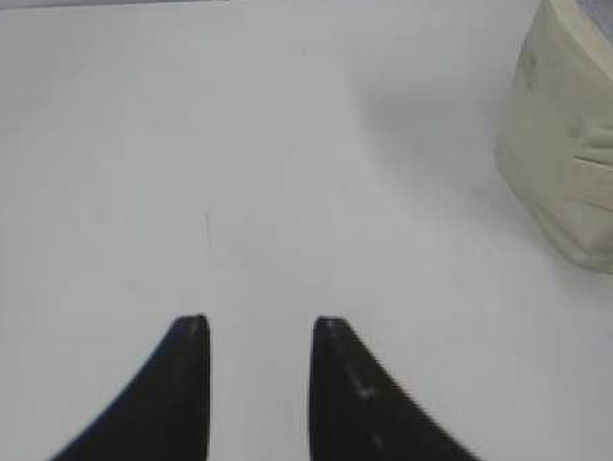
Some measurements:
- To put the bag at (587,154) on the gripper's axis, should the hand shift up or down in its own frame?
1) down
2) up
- 1)
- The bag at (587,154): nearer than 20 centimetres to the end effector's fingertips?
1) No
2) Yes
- 1)
